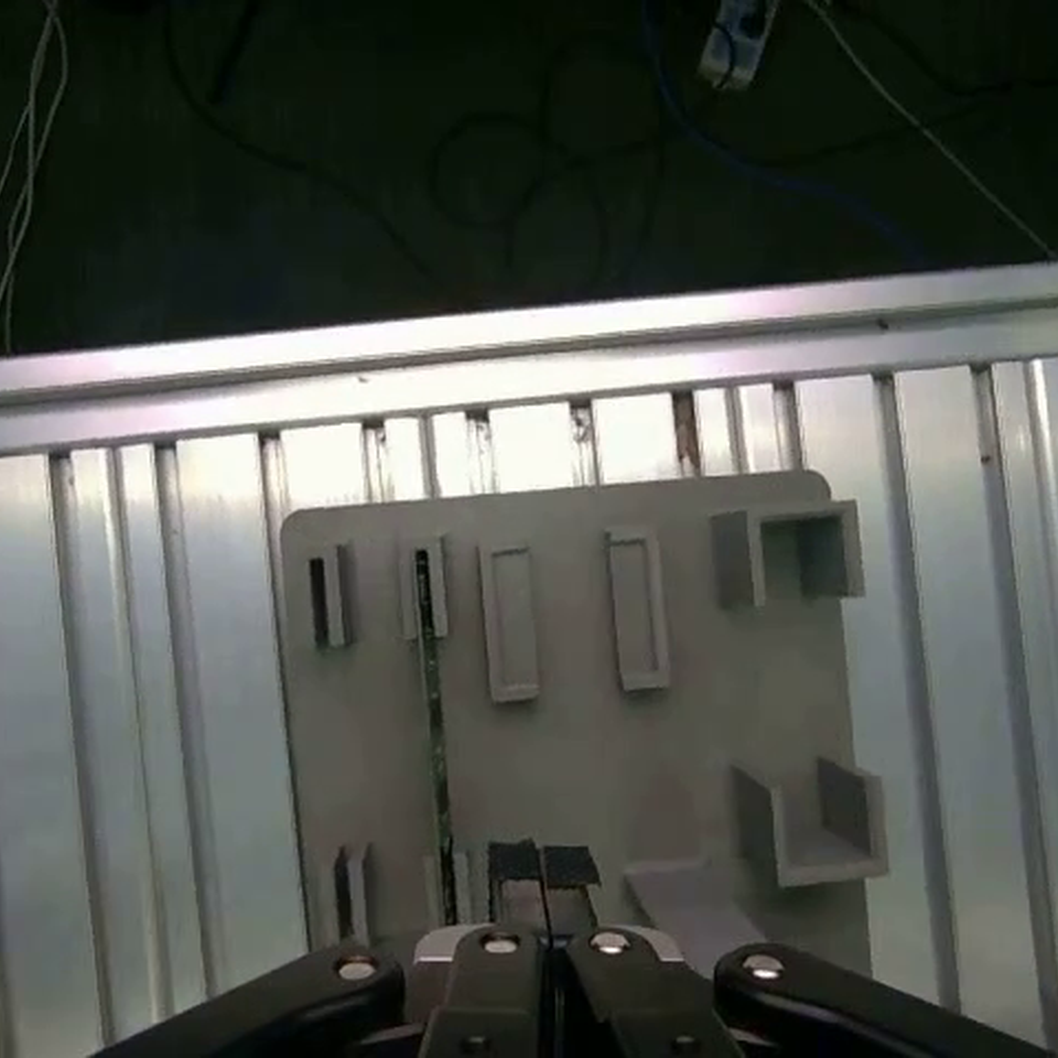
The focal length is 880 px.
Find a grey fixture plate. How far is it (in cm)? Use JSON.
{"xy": [642, 640], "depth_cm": 31.7}
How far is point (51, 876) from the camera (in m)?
0.32
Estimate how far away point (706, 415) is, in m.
0.34
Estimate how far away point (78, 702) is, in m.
0.33
